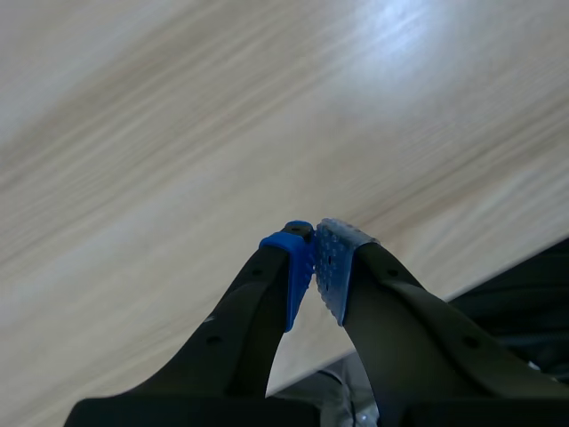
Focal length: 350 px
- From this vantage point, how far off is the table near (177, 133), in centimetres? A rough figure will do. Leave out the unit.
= 19
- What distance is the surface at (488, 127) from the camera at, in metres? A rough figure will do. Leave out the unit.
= 0.16
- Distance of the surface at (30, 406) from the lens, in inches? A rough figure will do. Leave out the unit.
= 8
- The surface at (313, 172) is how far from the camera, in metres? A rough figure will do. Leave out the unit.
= 0.18
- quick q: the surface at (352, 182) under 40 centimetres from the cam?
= Yes
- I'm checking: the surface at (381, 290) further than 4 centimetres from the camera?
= Yes
